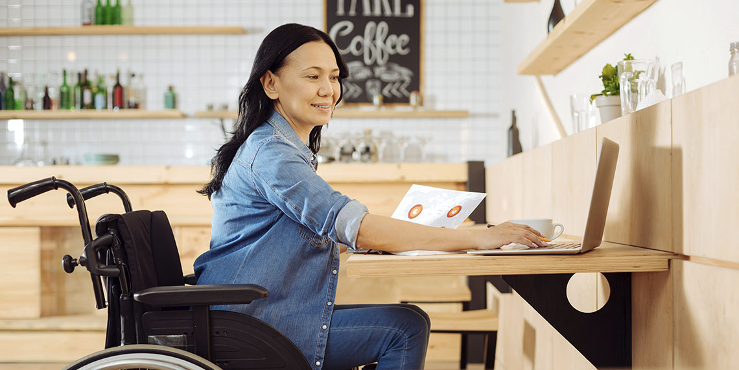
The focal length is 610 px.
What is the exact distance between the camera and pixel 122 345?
3.90 feet

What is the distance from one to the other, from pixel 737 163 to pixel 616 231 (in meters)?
0.54

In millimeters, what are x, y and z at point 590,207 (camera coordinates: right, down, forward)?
(390, 39, 1080)

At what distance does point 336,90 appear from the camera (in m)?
1.46

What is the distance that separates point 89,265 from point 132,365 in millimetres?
202

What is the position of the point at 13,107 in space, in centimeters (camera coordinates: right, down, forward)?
(-249, -54, 428)

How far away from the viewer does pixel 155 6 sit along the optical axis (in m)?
4.34

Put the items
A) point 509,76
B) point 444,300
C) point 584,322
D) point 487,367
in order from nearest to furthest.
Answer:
point 584,322, point 487,367, point 444,300, point 509,76

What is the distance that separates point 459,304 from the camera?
295cm

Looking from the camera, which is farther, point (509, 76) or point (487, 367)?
point (509, 76)

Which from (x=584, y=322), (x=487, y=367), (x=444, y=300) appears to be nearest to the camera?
(x=584, y=322)

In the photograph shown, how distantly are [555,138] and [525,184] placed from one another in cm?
54

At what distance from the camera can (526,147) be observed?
338cm

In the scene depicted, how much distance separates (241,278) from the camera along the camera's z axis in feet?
4.05

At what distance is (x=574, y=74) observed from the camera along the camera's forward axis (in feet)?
7.91

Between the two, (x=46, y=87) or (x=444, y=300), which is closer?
(x=444, y=300)

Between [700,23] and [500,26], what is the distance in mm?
2999

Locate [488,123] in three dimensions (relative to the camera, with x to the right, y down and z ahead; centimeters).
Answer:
(85, -44, 438)

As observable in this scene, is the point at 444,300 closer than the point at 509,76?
Yes

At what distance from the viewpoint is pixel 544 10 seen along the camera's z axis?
2.89 meters

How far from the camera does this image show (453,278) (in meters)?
3.08

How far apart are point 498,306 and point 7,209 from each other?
239cm

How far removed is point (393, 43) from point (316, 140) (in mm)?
2825
